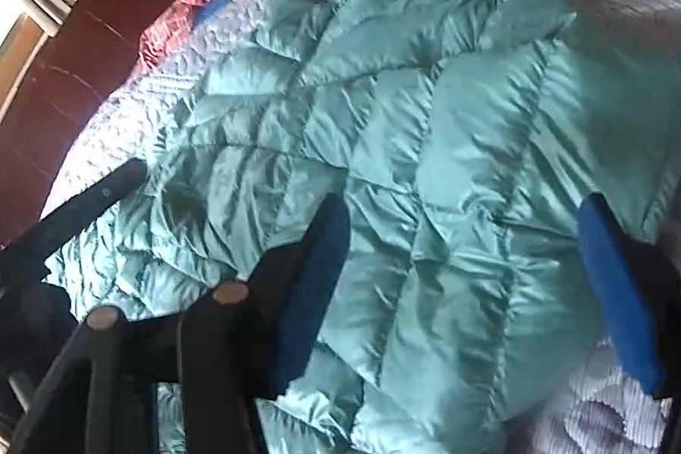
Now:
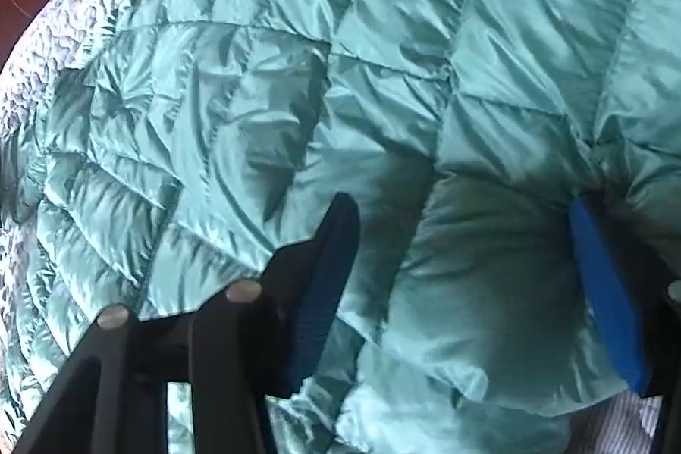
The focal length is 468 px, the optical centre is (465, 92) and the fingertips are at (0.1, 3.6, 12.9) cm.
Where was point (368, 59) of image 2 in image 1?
[370, 180]
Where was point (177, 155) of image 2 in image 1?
[237, 253]
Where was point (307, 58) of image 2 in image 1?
[330, 181]
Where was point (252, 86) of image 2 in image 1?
[292, 204]
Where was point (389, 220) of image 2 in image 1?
[381, 302]
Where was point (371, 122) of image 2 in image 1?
[372, 229]
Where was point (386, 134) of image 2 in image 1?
[381, 237]
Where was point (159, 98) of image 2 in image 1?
[219, 208]
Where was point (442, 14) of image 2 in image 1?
[410, 143]
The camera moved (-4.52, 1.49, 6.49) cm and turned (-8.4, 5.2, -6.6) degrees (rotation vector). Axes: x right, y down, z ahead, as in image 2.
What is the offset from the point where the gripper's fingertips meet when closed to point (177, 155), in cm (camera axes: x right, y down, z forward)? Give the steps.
Match in image 1: (237, 253)
Lens distortion: too large to triangulate
Depth by eye: about 19.8 cm
Right of the camera: about -14.2 cm
Down from the camera: about 3.1 cm
Offset = (right, down, depth) - fingertips = (-14.2, 3.1, 19.8) - (0.1, 3.6, 12.9) = (-14.3, -0.5, 6.9) cm
Is that point where the fingertips would close? no
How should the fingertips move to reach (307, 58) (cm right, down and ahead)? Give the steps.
Match in image 1: (330, 181)
Lens distortion: too large to triangulate
Depth by eye: about 18.2 cm
Right of the camera: about -6.4 cm
Down from the camera: about -1.4 cm
Offset = (right, down, depth) - fingertips = (-6.4, -1.4, 18.2) - (0.1, 3.6, 12.9) = (-6.5, -5.0, 5.3) cm
Is that point where the fingertips would close? no
